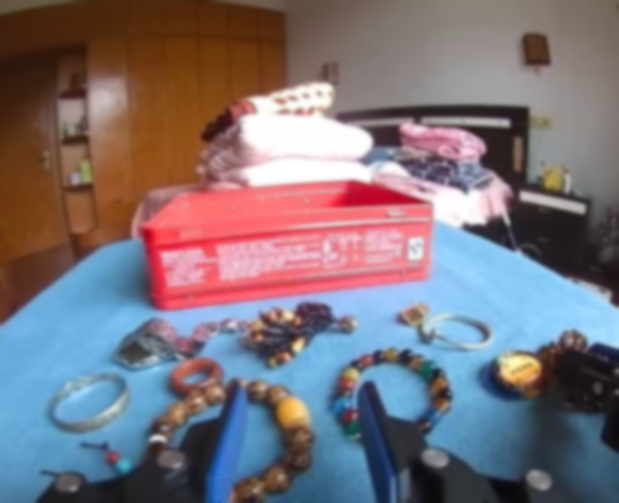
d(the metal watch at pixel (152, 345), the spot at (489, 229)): 81.7 inches
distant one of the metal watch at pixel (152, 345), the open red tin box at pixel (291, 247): The open red tin box
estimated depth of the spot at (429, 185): 64.5 inches
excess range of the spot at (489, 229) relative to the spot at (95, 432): 70.0 inches
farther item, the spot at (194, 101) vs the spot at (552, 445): The spot at (194, 101)
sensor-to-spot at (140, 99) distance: 116.8 inches
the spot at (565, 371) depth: 5.4 inches
